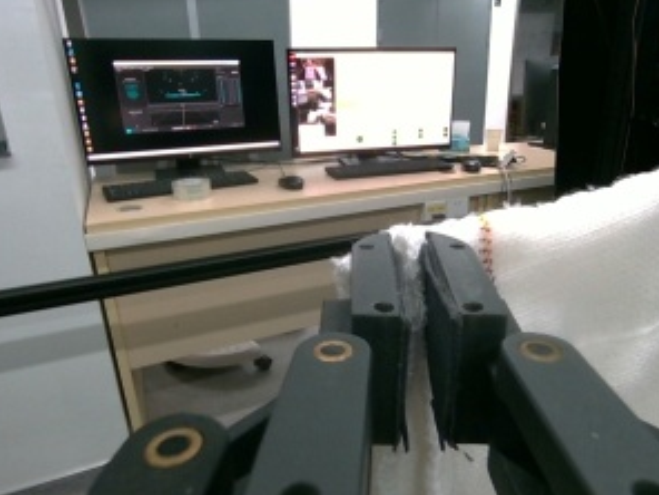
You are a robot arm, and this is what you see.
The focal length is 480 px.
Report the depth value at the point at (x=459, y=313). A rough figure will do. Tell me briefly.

Its depth is about 3 inches.

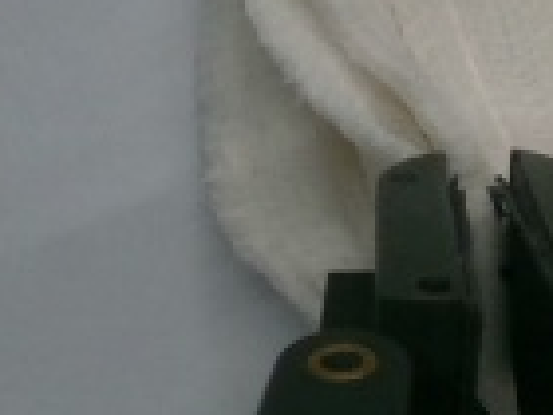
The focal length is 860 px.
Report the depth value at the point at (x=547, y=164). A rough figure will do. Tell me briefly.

Its depth is about 4 inches.

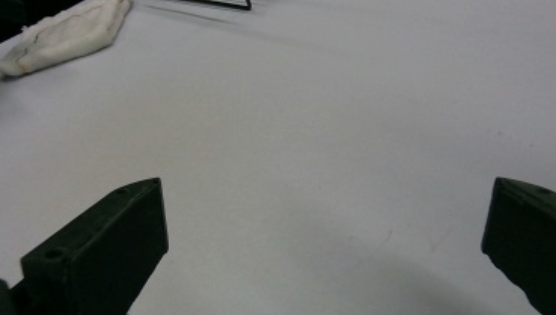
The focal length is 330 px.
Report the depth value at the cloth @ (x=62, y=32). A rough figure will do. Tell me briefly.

Its depth is about 16 inches.

